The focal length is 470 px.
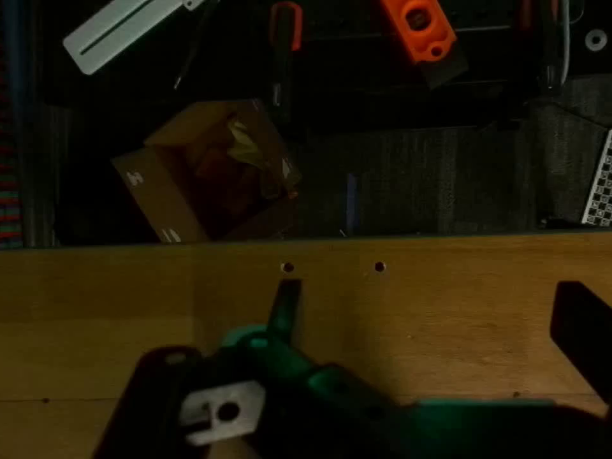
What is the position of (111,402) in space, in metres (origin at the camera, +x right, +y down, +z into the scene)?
(-0.181, 0.162, 0.452)

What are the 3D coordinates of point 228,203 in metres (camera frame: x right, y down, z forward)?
(-0.209, -0.072, 1.293)

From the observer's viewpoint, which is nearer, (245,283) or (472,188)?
(245,283)

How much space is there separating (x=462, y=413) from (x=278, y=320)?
5.5 centimetres

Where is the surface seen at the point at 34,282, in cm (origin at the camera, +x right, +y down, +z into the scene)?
(-24.8, 4.8, 44.9)

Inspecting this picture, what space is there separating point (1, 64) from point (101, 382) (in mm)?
1151

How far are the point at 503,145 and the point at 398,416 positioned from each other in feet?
4.154

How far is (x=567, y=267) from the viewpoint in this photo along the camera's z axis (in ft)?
1.251

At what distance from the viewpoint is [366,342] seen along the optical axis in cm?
41.2

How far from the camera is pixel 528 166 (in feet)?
3.963

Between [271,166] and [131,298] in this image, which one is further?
[271,166]

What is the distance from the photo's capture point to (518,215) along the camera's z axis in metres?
1.223

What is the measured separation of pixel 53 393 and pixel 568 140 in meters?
1.244

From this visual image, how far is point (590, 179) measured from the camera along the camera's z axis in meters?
1.187

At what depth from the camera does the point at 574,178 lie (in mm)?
1193

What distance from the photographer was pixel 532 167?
3.958ft

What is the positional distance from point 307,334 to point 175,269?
0.432ft

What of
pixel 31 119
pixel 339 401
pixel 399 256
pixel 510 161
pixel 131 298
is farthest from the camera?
pixel 31 119

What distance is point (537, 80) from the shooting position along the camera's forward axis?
0.408 m

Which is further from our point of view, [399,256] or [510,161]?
[510,161]

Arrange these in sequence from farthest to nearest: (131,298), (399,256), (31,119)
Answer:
1. (31,119)
2. (131,298)
3. (399,256)

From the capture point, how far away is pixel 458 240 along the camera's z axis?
0.392 m

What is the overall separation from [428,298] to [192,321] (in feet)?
0.697
